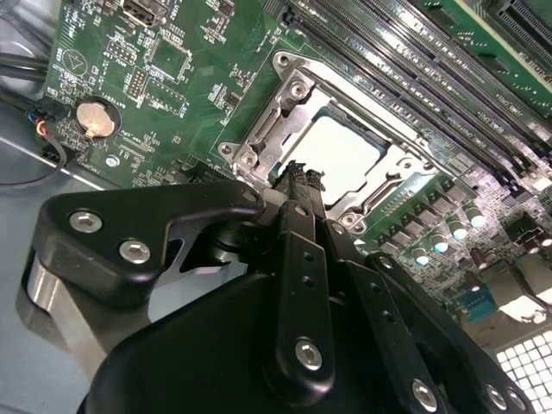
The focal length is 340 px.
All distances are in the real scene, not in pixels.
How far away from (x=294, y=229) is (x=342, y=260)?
0.057ft

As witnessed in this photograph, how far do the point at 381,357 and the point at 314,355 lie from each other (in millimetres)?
16

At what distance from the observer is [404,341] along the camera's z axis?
0.251 ft

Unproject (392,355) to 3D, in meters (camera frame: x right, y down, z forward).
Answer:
(0.024, 0.031, 0.070)

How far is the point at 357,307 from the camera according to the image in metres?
0.09

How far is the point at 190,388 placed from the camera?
54mm

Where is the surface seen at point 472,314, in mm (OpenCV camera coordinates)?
(140, 77, 240)

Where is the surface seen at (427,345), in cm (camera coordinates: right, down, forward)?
(4.3, 3.9, 9.4)

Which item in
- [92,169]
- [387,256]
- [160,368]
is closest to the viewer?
[160,368]

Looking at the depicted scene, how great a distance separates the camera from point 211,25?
0.15m

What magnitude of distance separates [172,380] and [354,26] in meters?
0.15

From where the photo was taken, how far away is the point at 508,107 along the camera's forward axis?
15.8 cm

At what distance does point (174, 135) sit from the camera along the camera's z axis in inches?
7.33

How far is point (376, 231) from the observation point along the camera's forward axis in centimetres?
21.4

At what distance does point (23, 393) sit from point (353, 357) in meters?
0.13

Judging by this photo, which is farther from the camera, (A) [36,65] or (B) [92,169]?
(B) [92,169]

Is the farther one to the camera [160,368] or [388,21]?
[388,21]

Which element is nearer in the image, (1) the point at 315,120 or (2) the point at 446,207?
(1) the point at 315,120

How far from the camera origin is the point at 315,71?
0.514ft

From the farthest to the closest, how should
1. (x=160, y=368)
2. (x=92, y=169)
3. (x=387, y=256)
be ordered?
1. (x=92, y=169)
2. (x=387, y=256)
3. (x=160, y=368)

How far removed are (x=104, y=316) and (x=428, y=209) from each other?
0.577 feet

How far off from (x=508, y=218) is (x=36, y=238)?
226mm

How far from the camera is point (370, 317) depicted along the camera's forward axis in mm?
80
